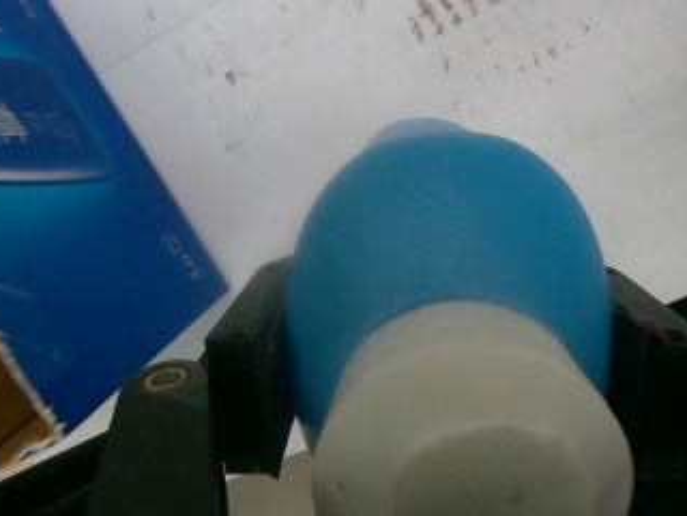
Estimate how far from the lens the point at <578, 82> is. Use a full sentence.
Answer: From the viewpoint of this photo, the point at <578, 82> is 10.0 inches away.
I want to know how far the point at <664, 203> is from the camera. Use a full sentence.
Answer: Seen from the camera, the point at <664, 203> lies at a depth of 10.4 inches.
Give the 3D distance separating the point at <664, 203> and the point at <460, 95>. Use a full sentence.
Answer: A string stretched from the point at <664, 203> to the point at <460, 95> would measure 5.5 inches.
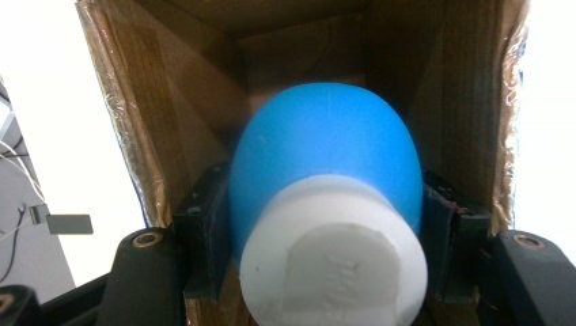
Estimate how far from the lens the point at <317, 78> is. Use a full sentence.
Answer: From the viewpoint of this photo, the point at <317, 78> is 8.6 inches away.
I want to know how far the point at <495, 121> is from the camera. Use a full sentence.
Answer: Seen from the camera, the point at <495, 121> lies at a depth of 2.8 inches.
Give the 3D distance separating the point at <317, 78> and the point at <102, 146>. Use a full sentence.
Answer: A string stretched from the point at <317, 78> to the point at <102, 146> would measure 7.8 inches.
